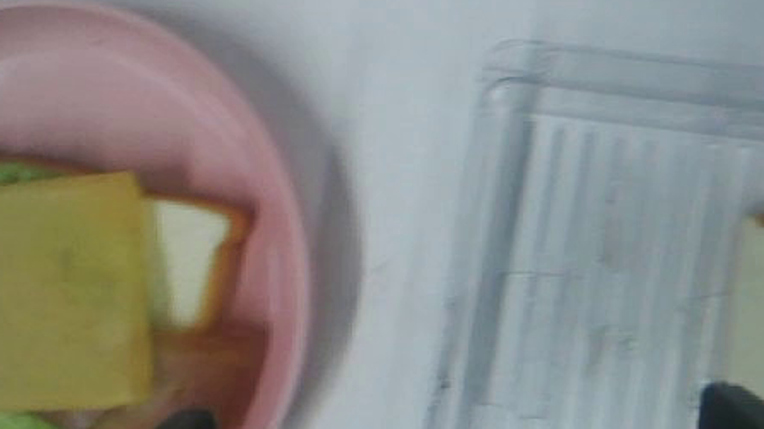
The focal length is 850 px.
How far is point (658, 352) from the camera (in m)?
0.312
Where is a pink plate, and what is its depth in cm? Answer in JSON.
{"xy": [74, 81], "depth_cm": 32.4}
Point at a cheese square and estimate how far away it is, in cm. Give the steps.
Pixel: (28, 269)
Edges: (23, 183), (46, 410)
Size in the image = √((46 − 23)² + (410 − 183)²) = 228 px
True size ≈ 8.0 cm
Distance = focal length × true size / size in the image = 850 × 8.0 / 228 = 29.8 cm
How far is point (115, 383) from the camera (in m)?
0.298
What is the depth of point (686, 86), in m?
0.306
